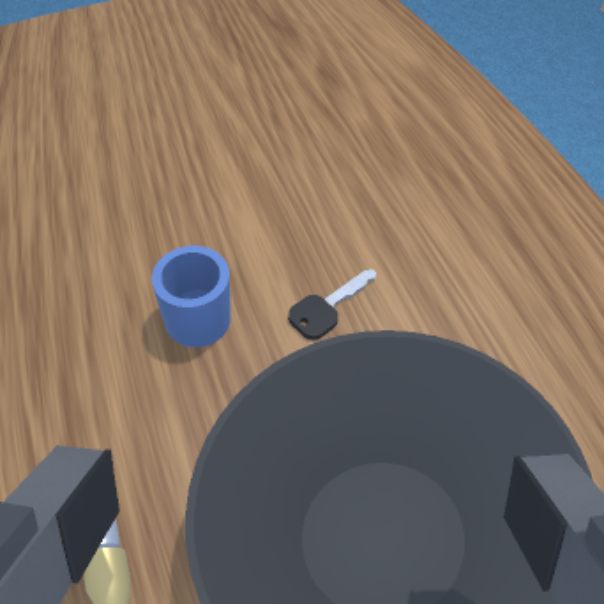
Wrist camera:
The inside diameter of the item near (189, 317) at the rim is 2.4 cm.
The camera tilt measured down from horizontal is 54 degrees.
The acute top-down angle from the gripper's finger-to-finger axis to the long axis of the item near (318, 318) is 44 degrees.
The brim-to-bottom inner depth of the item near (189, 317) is 2.5 cm.
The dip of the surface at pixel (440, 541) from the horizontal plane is 0 degrees.
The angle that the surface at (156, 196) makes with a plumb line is 90 degrees.
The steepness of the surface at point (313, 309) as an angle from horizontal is 1 degree.
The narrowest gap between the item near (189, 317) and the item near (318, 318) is 2.5 cm.
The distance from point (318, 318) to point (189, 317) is 5.9 cm.
